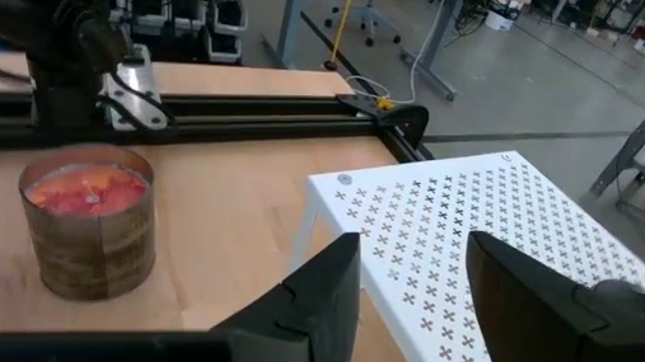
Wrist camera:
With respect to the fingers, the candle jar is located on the left.
